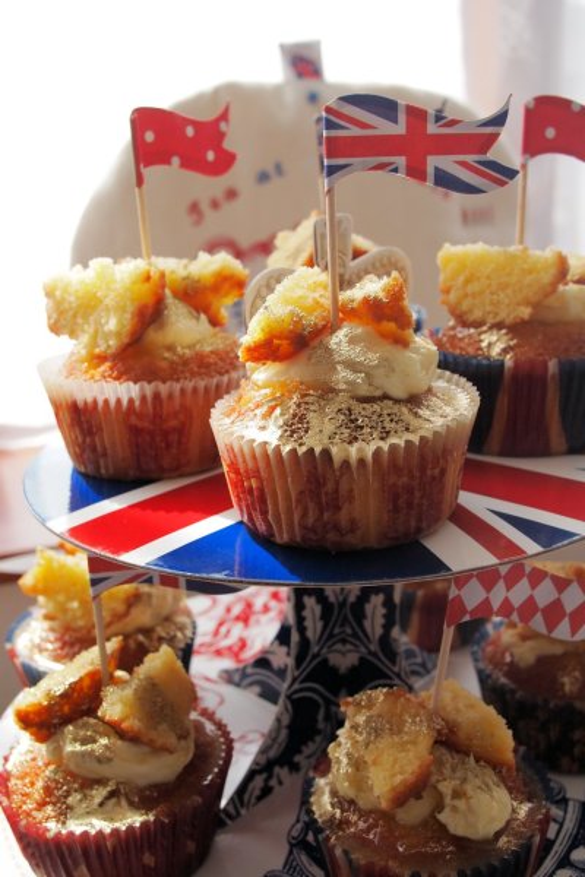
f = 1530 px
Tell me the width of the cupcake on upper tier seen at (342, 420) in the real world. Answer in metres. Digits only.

0.069

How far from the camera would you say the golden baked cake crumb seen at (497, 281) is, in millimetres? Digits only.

455

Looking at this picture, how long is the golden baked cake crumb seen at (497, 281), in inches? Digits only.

1.5

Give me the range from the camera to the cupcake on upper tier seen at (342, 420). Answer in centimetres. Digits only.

39.5

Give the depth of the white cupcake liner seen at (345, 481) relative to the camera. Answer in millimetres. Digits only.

395

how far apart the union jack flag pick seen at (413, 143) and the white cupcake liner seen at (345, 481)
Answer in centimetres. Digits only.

8.8

